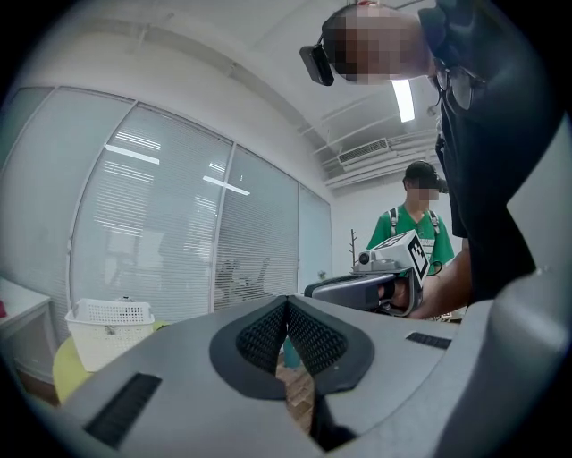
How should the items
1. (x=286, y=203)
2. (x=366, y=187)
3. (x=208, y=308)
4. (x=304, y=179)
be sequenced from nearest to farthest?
(x=208, y=308)
(x=286, y=203)
(x=304, y=179)
(x=366, y=187)

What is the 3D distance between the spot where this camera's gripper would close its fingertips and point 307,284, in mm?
1835

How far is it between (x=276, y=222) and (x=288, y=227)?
0.631 ft

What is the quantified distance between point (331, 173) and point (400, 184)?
1.45 metres

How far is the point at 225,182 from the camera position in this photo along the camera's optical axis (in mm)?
1141

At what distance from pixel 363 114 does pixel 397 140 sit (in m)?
0.73

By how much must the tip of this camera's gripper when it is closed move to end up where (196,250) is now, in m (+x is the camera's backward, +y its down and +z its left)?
(-0.804, 0.106, 0.699)

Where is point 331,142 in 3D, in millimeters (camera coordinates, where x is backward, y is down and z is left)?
(-2198, -1613, -827)

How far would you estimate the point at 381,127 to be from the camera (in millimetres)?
1795

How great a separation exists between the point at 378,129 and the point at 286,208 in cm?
229.7

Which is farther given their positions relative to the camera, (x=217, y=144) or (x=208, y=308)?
(x=217, y=144)

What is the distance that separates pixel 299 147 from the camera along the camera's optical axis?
217.7 cm

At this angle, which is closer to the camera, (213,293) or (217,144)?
(213,293)

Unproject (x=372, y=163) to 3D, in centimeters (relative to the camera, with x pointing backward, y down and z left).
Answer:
(-197.4, -114.3, -147.9)

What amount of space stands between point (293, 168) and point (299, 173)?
14.5 centimetres

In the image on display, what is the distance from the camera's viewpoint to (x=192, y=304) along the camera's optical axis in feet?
2.69

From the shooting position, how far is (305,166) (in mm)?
2187

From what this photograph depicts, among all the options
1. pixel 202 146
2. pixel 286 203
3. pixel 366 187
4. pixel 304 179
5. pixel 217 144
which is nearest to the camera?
pixel 202 146

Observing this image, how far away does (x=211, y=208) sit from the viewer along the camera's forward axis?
1036 mm

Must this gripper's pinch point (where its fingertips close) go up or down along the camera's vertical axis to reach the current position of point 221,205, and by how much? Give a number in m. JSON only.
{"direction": "up", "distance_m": 0.261}

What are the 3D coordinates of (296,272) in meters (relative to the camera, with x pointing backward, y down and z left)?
(-1.661, 0.548, -0.122)

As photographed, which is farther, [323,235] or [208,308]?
[323,235]

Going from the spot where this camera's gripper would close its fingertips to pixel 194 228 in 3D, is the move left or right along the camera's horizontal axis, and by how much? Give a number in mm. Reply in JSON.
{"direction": "left", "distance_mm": 719}

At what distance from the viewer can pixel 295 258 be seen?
5.519 ft

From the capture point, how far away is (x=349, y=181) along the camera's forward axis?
7.743ft

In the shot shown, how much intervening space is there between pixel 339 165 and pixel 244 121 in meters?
2.13

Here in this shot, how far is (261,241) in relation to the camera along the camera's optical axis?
1.35 metres
